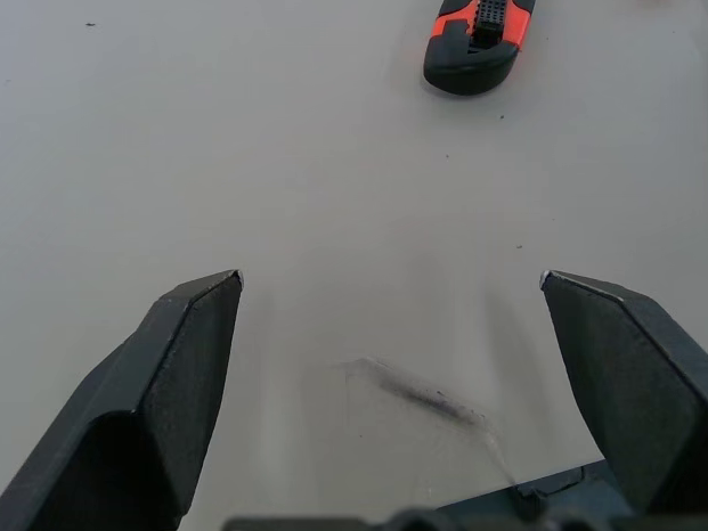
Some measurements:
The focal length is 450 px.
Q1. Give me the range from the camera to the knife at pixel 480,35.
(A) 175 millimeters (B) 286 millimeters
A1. (A)

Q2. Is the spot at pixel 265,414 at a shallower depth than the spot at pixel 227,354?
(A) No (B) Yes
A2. (A)

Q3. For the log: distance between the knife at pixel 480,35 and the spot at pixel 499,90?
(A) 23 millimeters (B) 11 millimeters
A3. (A)

